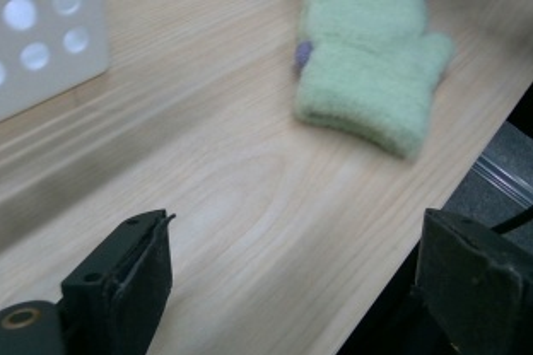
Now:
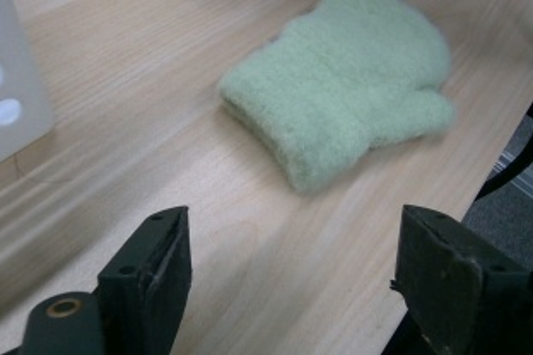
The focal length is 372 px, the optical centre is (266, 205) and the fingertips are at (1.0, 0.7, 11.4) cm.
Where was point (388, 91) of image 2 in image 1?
[412, 49]
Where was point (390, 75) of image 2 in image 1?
[407, 36]
